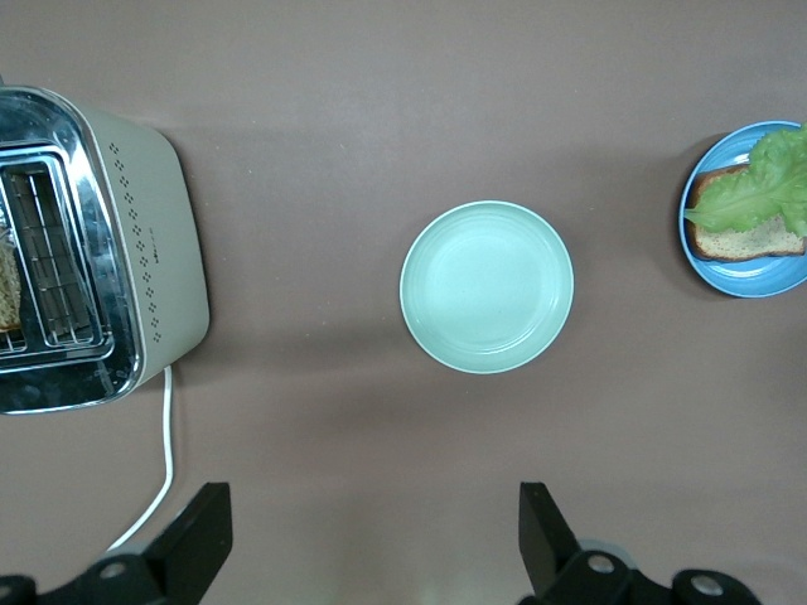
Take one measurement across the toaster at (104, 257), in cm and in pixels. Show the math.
Physical span ≈ 23.7 cm
Edges: (104, 112), (104, 401)
Apparent span = 401 − 112 = 289 px
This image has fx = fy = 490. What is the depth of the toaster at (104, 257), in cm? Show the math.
Depth = focal length × physical span ÷ apparent span = 490 × 23.7 ÷ 289 = 40.2 cm
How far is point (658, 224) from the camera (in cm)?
57.3
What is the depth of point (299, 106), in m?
0.530
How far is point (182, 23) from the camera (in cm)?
50.8
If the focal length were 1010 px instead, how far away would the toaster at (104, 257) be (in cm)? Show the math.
Depth = focal length × physical span ÷ apparent span = 1010 × 23.7 ÷ 289 = 82.8 cm
